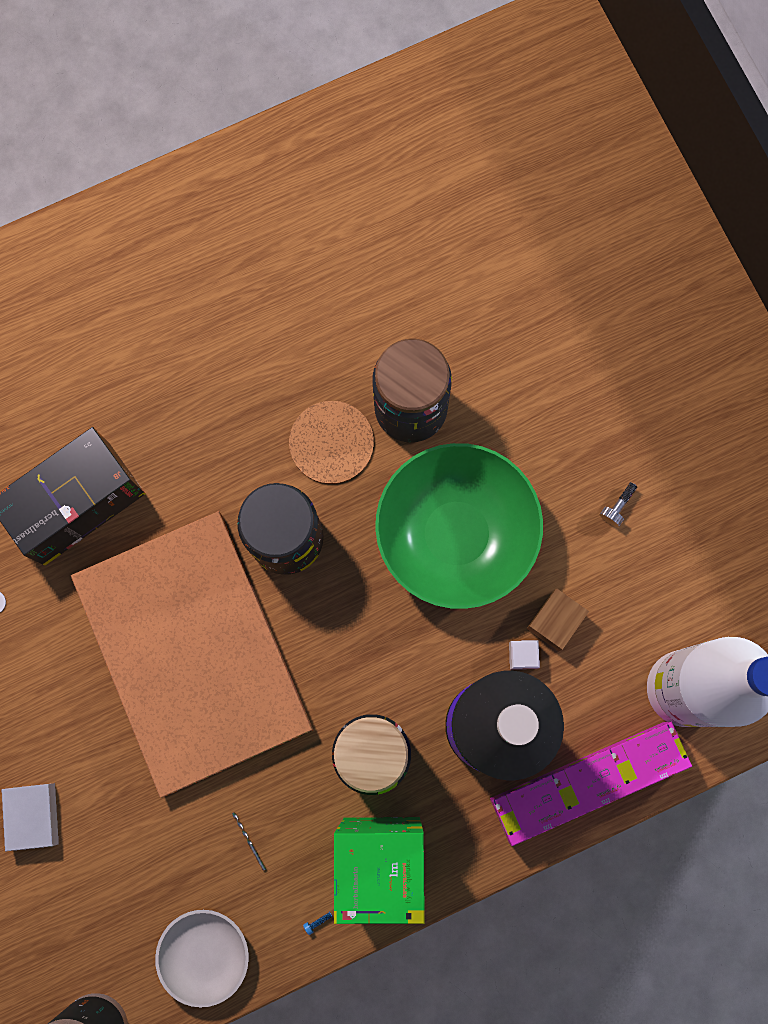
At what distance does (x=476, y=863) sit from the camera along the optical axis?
1.24 m

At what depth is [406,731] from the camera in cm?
126.3

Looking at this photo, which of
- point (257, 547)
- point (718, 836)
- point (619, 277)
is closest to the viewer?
point (257, 547)

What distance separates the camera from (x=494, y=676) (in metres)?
1.03

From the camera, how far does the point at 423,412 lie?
3.941ft

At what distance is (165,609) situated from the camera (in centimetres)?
126.3

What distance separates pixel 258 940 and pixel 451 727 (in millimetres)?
312

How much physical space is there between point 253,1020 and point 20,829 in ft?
2.80

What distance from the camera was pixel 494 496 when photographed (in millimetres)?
1289

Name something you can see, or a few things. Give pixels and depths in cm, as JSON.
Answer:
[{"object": "box", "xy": [590, 782], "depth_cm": 121.5}]

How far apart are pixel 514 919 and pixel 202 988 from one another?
836 mm

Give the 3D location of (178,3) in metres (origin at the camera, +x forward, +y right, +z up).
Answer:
(2.210, -0.356, 0.882)

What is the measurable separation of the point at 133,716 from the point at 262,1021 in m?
0.89

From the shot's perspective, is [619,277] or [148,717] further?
[619,277]

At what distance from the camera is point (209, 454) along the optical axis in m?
1.31

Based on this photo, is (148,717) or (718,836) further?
(718,836)

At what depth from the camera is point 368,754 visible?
1.12 meters

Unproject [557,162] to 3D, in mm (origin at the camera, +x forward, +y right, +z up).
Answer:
(1361, 185, 373)
